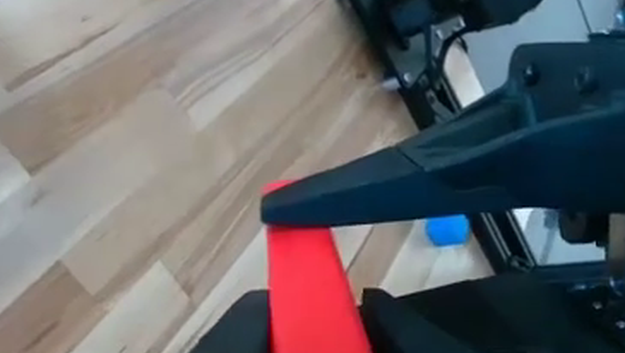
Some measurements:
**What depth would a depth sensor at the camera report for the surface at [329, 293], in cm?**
9.8 centimetres.

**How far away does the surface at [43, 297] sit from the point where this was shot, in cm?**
29.2 centimetres.

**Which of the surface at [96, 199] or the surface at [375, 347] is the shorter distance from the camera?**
The surface at [375, 347].

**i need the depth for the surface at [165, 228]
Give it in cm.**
36.1 centimetres.

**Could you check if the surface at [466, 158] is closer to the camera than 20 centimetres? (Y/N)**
Y.

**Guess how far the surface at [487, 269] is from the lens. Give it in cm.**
68.3 centimetres.

